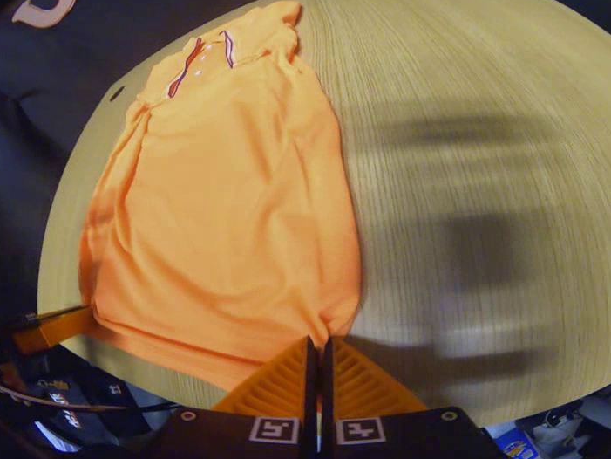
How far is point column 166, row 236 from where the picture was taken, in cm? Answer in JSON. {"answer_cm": 19.2}
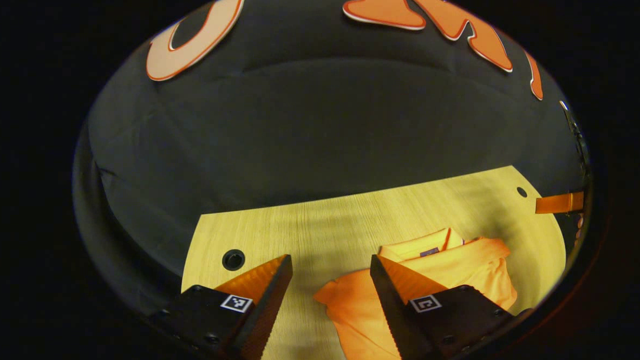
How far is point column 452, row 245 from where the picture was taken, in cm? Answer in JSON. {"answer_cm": 22.8}
